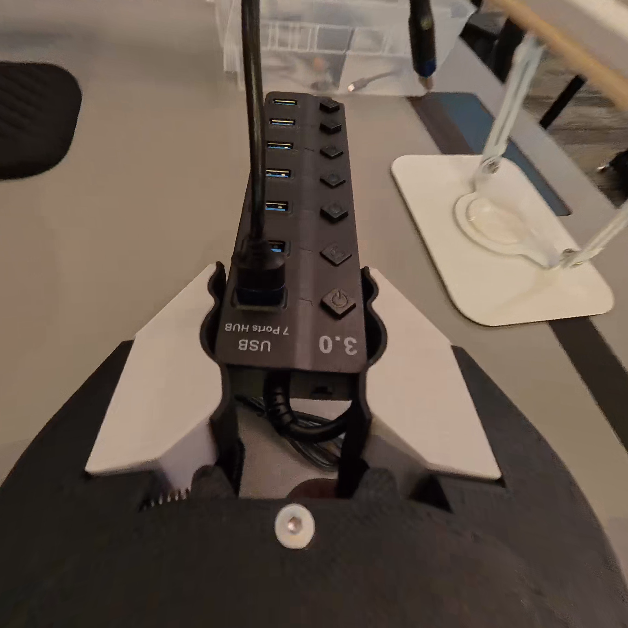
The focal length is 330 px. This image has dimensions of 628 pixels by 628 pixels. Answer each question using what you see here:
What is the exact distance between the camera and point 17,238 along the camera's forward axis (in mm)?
257

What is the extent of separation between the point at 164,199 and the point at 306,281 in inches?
10.34

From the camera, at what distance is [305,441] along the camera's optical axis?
0.333ft

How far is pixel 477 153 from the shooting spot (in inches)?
16.70

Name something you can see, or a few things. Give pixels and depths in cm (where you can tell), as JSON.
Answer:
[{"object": "clear plastic bin", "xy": [329, 34]}, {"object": "pale grey desk", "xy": [122, 233], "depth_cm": 27.8}, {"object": "black USB hub", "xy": [304, 207], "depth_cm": 12.4}, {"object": "black cable", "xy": [253, 81]}]

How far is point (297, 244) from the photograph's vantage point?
115 millimetres

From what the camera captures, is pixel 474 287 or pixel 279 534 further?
pixel 474 287

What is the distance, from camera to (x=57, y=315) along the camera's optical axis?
234 mm

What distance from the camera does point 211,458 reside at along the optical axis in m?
0.072

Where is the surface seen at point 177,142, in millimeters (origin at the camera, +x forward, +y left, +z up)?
(346, 152, 190)

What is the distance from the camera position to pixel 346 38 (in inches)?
14.91

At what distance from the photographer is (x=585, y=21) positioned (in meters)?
0.200

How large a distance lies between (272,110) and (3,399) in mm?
243

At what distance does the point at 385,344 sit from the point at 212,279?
0.213 ft

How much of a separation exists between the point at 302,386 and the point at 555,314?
0.306 metres

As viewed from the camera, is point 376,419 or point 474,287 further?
point 474,287

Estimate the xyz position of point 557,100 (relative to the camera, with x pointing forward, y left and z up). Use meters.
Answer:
(1.471, -1.057, 0.934)
